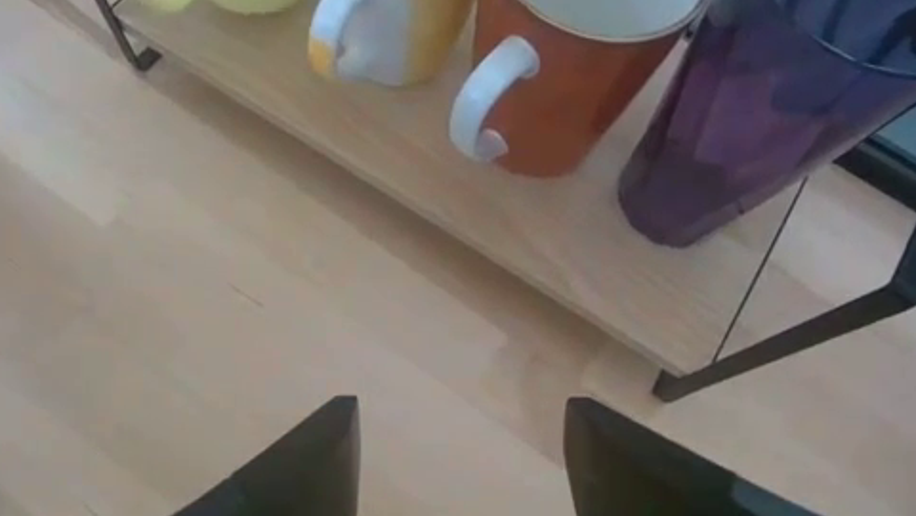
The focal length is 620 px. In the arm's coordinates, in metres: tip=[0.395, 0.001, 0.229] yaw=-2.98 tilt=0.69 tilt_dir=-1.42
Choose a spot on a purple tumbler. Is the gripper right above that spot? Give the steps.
Purple tumbler: at (819, 56)
Where the gripper would land: (431, 502)
Offset right in the picture ≈ 0.130 m
Offset up in the picture ≈ 0.139 m
Picture right, in the arm's axes = (cos(yaw), sin(yaw)) = (cos(-2.98), sin(-2.98)) = (-0.987, -0.161)
Picture up, in the arm's axes = (-sin(yaw), cos(yaw)) = (0.161, -0.987)
Move = offset right * picture right + offset up * picture up = 0.130 * (-0.987, -0.161) + 0.139 * (0.161, -0.987) = (-0.106, -0.158) m
Goal = tip + move = (0.395, 0.001) + (-0.106, -0.158) = (0.289, -0.157) m
Length of the move = sqrt((-0.106)^2 + (-0.158)^2) = 0.190 m
Lined up (within 0.02 m)? 0.190 >= 0.02, so no
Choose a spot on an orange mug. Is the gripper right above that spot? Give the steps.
Orange mug: at (573, 39)
Where the gripper would land: (431, 502)
Offset right in the picture ≈ 0.052 m
Offset up in the picture ≈ 0.167 m
Picture right, in the arm's axes = (cos(yaw), sin(yaw)) = (cos(-2.98), sin(-2.98)) = (-0.987, -0.161)
Picture up, in the arm's axes = (-sin(yaw), cos(yaw)) = (0.161, -0.987)
Move = offset right * picture right + offset up * picture up = 0.052 * (-0.987, -0.161) + 0.167 * (0.161, -0.987) = (-0.024, -0.173) m
Goal = tip + move = (0.395, 0.001) + (-0.024, -0.173) = (0.371, -0.172) m
Length of the move = sqrt((-0.024)^2 + (-0.173)^2) = 0.175 m
Lined up (within 0.02 m)? 0.175 >= 0.02, so no
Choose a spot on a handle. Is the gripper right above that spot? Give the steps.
Handle: at (508, 65)
Where the gripper would land: (431, 502)
Offset right in the picture ≈ 0.028 m
Offset up in the picture ≈ 0.163 m
Picture right, in the arm's axes = (cos(yaw), sin(yaw)) = (cos(-2.98), sin(-2.98)) = (-0.987, -0.161)
Picture up, in the arm's axes = (-sin(yaw), cos(yaw)) = (0.161, -0.987)
Move = offset right * picture right + offset up * picture up = 0.028 * (-0.987, -0.161) + 0.163 * (0.161, -0.987) = (-0.001, -0.165) m
Goal = tip + move = (0.395, 0.001) + (-0.001, -0.165) = (0.394, -0.164) m
Length of the move = sqrt((-0.001)^2 + (-0.165)^2) = 0.165 m
Lined up (within 0.02 m)? 0.165 >= 0.02, so no
